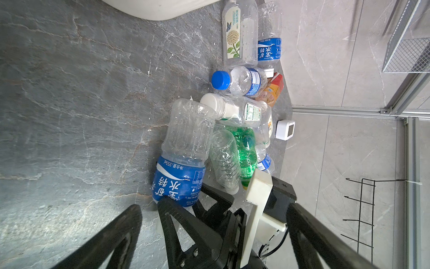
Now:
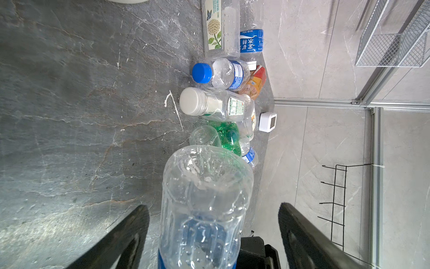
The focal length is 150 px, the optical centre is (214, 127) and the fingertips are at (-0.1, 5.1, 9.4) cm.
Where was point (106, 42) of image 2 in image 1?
[141, 53]
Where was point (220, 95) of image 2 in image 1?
[237, 101]
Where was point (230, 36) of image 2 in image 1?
[248, 45]
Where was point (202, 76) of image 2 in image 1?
[221, 83]
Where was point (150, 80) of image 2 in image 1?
[174, 86]
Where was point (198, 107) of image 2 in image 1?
[217, 111]
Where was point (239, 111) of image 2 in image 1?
[256, 117]
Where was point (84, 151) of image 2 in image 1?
[118, 147]
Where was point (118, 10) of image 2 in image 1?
[151, 27]
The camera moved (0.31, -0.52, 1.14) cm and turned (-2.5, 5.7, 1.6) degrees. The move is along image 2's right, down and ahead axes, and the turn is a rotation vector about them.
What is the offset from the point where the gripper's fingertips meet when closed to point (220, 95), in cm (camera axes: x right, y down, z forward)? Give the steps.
Match in image 1: (237, 101)
Lens distortion: small
Corrected for the turn = (237, 101) rotated by (2.5, -5.7, -1.6) degrees = (221, 94)
Parallax in x = 221 - 220 = 1 px, too small to triangulate
Depth ~ 26.5 cm
Right of the camera ~ 1.0 cm
Down from the camera ~ -5.3 cm
From the fingertips = (right, down, depth) - fingertips = (1.0, -5.3, 26.5) - (-0.1, 5.1, 9.4) = (1.1, -10.4, 17.1) cm
Between the fingers? no
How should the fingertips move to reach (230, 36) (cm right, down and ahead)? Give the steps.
Match in image 1: (248, 45)
Lens distortion: small
Corrected for the turn = (248, 45) rotated by (2.5, -5.7, -1.6) degrees = (231, 37)
Parallax in x = 231 - 230 = 1 px, too small to triangulate
Depth ~ 26.1 cm
Right of the camera ~ 2.7 cm
Down from the camera ~ -14.8 cm
From the fingertips = (right, down, depth) - fingertips = (2.7, -14.8, 26.1) - (-0.1, 5.1, 9.4) = (2.8, -19.9, 16.7) cm
Between the fingers? no
